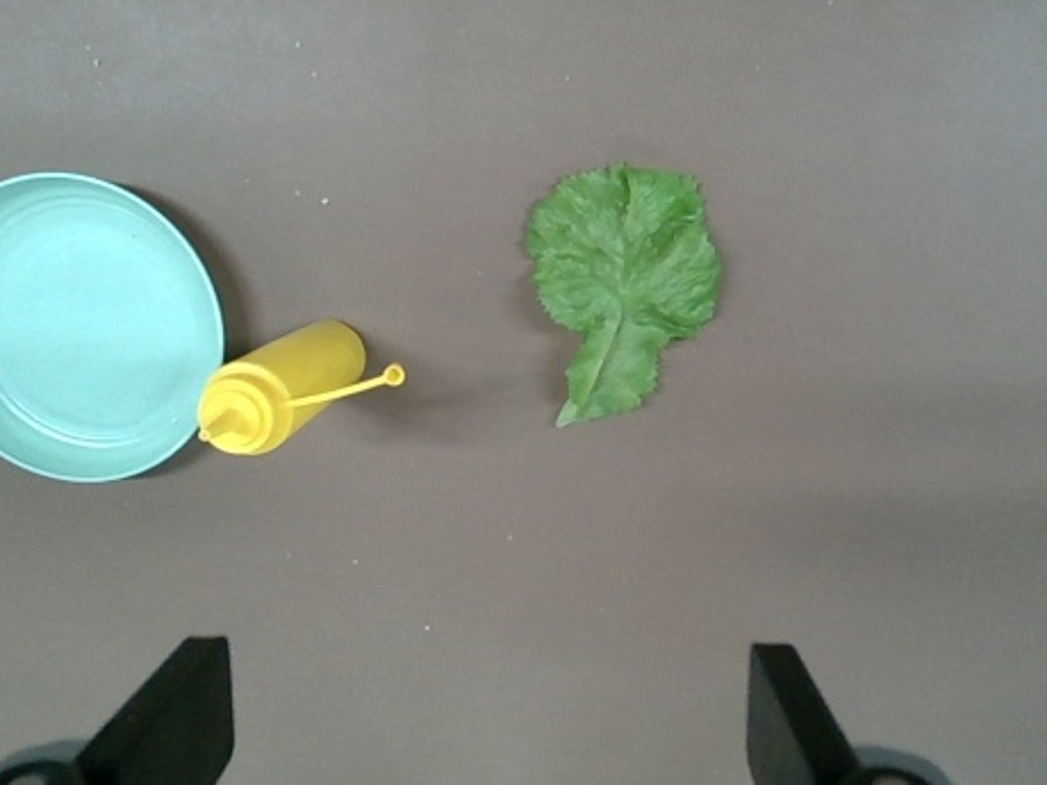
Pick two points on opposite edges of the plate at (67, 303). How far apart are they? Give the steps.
Actual size ≈ 19.5 cm
Edge pixels: (14, 462), (119, 190)
Size in the image = √((119 - 14)² + (462 - 190)²) = 292 px
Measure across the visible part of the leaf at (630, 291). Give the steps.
Actual size ≈ 14.1 cm
Edge pixels: (608, 169), (648, 392)
Size in the image = √((648 - 608)² + (392 - 169)²) = 227 px
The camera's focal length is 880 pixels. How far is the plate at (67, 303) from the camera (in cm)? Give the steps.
Distance from the camera = focal length × actual size / size in the image = 880 × 19.5 / 292 = 58.8 cm
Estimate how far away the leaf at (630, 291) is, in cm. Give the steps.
Distance from the camera = focal length × actual size / size in the image = 880 × 14.1 / 227 = 54.7 cm
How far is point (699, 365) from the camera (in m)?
0.562
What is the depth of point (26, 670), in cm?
62.8
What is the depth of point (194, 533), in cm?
60.1
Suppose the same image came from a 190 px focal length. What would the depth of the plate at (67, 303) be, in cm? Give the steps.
Distance from the camera = focal length × actual size / size in the image = 190 × 19.5 / 292 = 12.7 cm
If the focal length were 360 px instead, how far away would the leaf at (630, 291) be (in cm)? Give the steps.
Distance from the camera = focal length × actual size / size in the image = 360 × 14.1 / 227 = 22.4 cm
